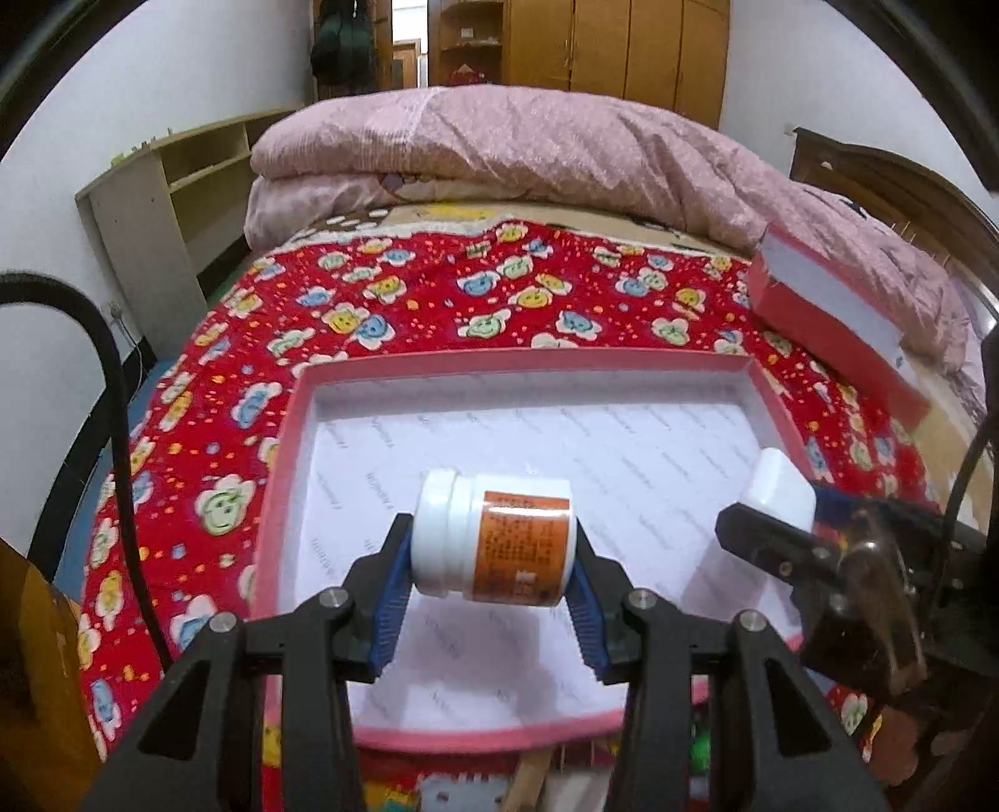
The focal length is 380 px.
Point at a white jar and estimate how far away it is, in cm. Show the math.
Pixel: (491, 536)
Edges: (413, 531), (575, 544)
Size in the image = √((575 - 413)² + (544 - 531)²) = 163 px
Real size ≈ 4.2 cm
Depth = focal length × real size / size in the image = 380 × 4.2 / 163 = 9.8 cm
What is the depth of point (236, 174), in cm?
123.9
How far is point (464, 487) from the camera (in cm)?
10.1
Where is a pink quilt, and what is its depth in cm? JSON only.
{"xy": [549, 145], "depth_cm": 49.0}
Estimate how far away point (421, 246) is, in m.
0.381
